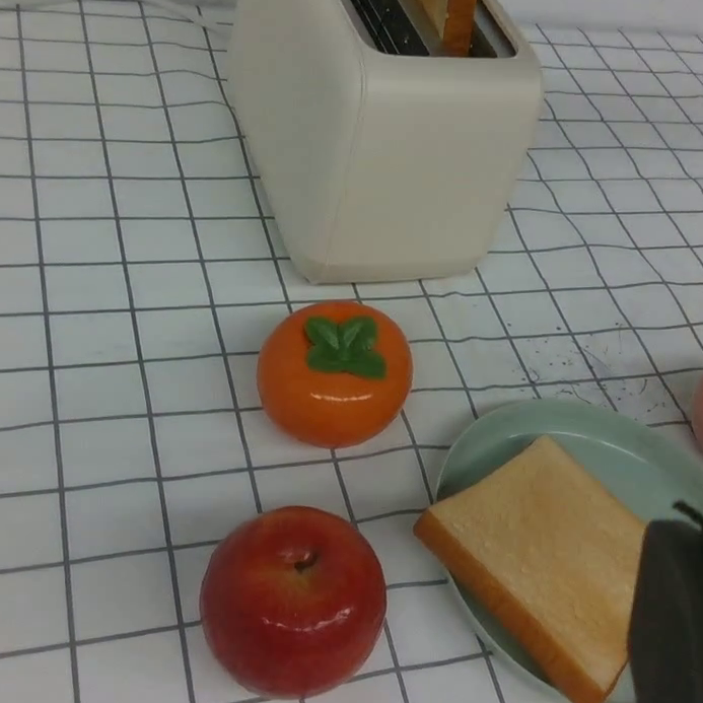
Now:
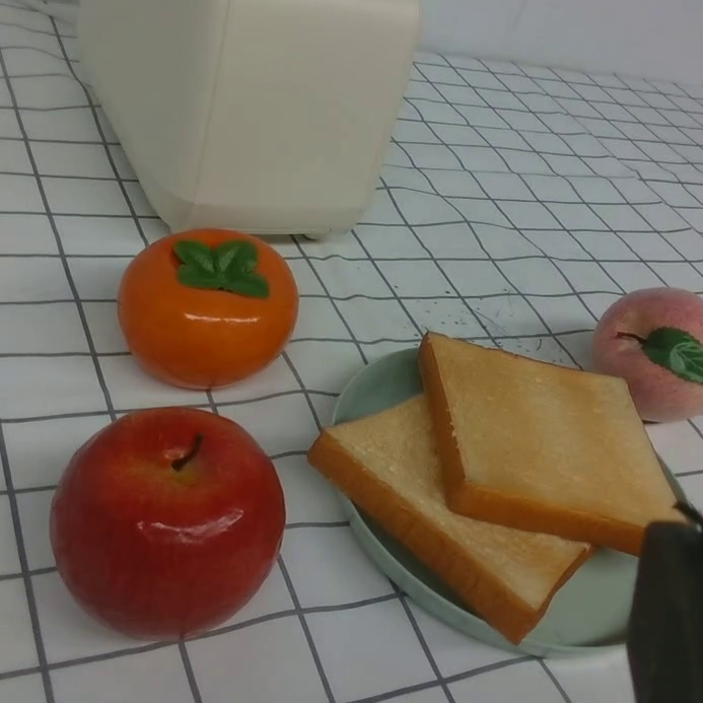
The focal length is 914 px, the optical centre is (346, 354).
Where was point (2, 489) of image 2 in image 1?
[163, 546]
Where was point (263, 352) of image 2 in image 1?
[379, 421]
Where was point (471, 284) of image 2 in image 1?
[583, 318]
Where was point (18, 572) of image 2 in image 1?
[175, 624]
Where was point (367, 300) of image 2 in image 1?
[481, 342]
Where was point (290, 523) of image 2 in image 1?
[394, 587]
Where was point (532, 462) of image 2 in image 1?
[612, 544]
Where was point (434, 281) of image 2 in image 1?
[547, 316]
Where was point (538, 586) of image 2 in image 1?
[608, 666]
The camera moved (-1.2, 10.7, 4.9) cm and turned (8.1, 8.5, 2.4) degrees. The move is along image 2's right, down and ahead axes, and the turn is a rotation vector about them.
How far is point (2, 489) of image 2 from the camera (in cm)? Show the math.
In image 1: (163, 546)
Lens distortion: small
Without the rotation = (163, 546) rotated by (-8.1, -8.5, -2.4) degrees = (17, 709)
Shift in y = 709 - 489 = 220 px
Pixels from centre = 709 - 354 = 355 px
Depth = (focal length * move down - pixels from centre * move ahead) / shift = (914 * 10.7 - 355 * 4.9) / 220 = (9779.8 - 1739.5) / 220 = 8040.3 / 220 = 36.5 cm
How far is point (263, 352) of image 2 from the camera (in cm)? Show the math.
In image 1: (379, 421)
Lens distortion: small
Without the rotation = (379, 421) rotated by (-8.1, -8.5, -2.4) degrees = (248, 555)
Shift in y = 555 - 352 = 203 px
Pixels from centre = 555 - 354 = 201 px
Depth = (focal length * move down - pixels from centre * move ahead) / shift = (914 * 10.7 - 201 * 4.9) / 203 = (9779.8 - 984.9) / 203 = 8794.9 / 203 = 43.3 cm
